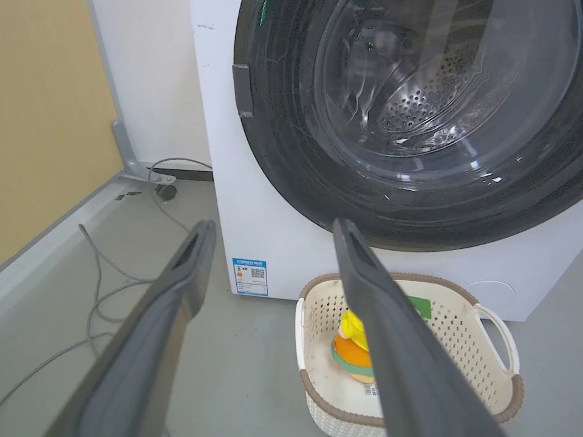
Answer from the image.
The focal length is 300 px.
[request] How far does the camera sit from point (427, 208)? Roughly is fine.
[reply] The distance from the camera to point (427, 208) comes out to 45 cm.
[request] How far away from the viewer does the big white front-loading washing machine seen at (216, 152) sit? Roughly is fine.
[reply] Along the camera's viewing axis, the big white front-loading washing machine seen at (216, 152) is 46 cm out.
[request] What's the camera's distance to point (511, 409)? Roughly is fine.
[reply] The scene depth at point (511, 409) is 37 cm.
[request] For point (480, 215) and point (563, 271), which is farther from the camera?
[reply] Comparing point (563, 271) and point (480, 215), the more distant object is point (563, 271).
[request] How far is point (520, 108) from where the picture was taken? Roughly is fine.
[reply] The picture puts point (520, 108) at a depth of 40 cm.
